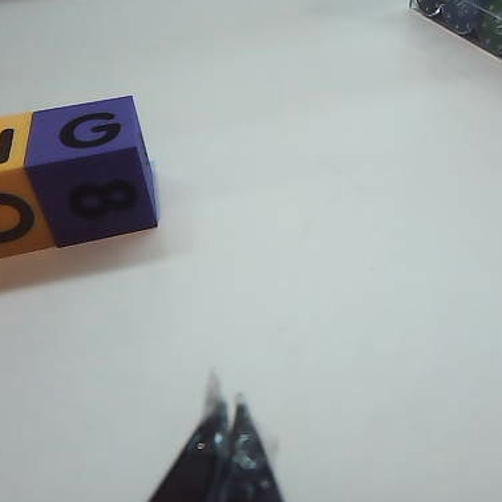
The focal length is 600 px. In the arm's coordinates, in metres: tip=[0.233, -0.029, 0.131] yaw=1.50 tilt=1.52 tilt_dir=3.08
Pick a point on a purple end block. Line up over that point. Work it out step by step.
Purple end block: at (93, 169)
Spot straight below the gripper: below the picture
Gap right in the picture: about -0.091 m
Gap up in the picture: about 0.177 m
Picture right, in the arm's axes = (cos(yaw), sin(yaw)) = (cos(1.50), sin(1.50)) = (0.071, 0.997)
Picture up, in the arm's axes = (-sin(yaw), cos(yaw)) = (-0.997, 0.071)
Move = gap right * picture right + gap up * picture up = -0.091 * (0.071, 0.997) + 0.177 * (-0.997, 0.071) = (-0.183, -0.078) m
New position = tip + move = (0.233, -0.029) + (-0.183, -0.078) = (0.050, -0.107) m
Distance to move = sqrt((-0.183)^2 + (-0.078)^2) = 0.199 m
Already lined up (within 0.02 m)? 0.199 >= 0.02, so no
